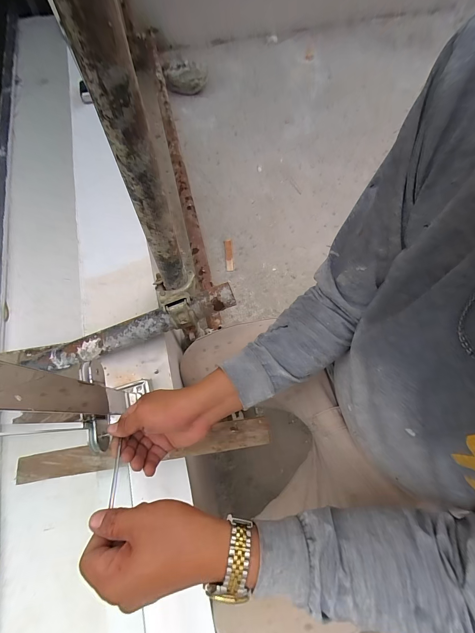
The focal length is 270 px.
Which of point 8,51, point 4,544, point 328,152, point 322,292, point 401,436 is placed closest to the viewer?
point 401,436

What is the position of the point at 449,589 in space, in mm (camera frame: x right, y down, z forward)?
(173, 222, 218)

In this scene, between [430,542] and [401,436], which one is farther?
[401,436]

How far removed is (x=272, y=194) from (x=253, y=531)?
3.570ft

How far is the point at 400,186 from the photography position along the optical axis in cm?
23.7

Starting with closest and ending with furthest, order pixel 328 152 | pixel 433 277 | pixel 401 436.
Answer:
pixel 433 277 < pixel 401 436 < pixel 328 152

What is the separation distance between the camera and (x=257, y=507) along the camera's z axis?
704 millimetres

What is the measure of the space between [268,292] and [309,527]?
0.726 m

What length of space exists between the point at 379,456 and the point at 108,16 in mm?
523

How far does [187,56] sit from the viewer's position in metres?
1.238

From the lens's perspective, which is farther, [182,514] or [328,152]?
[328,152]

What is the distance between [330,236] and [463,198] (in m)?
0.872

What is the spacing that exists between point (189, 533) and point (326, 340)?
0.843ft

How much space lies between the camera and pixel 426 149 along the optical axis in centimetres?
20.8

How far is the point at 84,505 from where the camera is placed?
31.02 inches

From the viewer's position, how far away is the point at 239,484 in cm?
72.2

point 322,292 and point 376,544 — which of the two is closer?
point 376,544

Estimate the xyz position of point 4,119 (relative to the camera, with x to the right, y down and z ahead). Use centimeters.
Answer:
(-106.8, -90.6, 123.1)

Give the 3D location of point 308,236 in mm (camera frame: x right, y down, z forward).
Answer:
(268, -303, 1013)

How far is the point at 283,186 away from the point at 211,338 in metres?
0.800

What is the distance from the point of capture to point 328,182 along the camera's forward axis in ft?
3.626

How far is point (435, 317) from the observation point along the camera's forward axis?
0.762 ft

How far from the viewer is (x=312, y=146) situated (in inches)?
47.40
